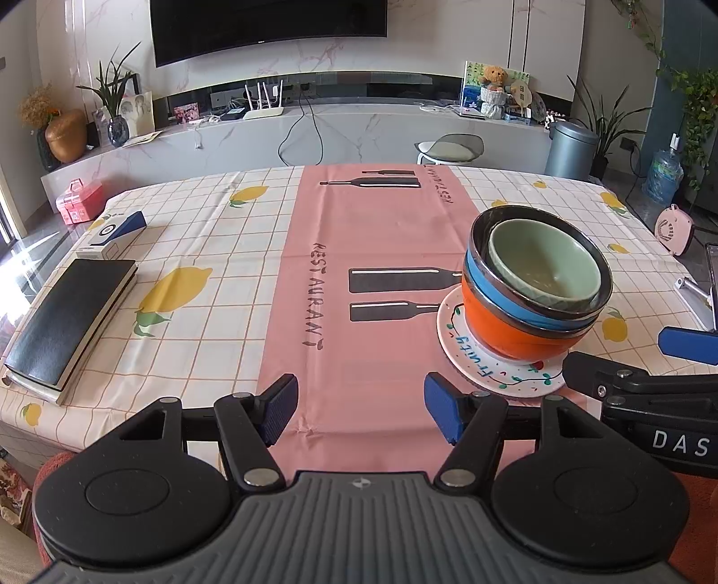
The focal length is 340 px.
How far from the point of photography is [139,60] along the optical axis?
1.197 meters

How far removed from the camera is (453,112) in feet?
4.795

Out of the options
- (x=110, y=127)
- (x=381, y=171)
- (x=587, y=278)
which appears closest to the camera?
(x=587, y=278)

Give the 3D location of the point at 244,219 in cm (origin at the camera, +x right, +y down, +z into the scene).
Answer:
(-17.5, -12.3, 47.9)

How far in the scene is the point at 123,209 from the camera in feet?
1.767

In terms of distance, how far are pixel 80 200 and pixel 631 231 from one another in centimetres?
221.0

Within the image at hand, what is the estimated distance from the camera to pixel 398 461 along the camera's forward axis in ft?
0.747

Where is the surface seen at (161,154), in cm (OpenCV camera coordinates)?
(-104.2, -76.5, 141.6)

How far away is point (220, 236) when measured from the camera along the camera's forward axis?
444mm

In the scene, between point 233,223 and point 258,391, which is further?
point 233,223

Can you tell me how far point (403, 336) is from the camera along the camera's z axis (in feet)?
1.040

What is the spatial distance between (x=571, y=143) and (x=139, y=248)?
1.729 meters

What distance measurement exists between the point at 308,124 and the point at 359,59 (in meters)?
0.470

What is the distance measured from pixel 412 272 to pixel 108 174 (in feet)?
6.399

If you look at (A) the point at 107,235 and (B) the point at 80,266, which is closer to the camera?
(B) the point at 80,266

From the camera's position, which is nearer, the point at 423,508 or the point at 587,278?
the point at 423,508

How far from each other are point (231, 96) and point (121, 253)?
1.489 metres

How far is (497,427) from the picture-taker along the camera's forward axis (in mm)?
78

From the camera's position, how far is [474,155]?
1314 mm

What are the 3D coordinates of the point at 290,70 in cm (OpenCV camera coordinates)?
(-36.1, -118.8, 140.8)

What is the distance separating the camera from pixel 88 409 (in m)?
0.236

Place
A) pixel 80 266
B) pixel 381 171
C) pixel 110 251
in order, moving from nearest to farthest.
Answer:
1. pixel 80 266
2. pixel 110 251
3. pixel 381 171

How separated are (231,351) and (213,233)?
0.229 meters
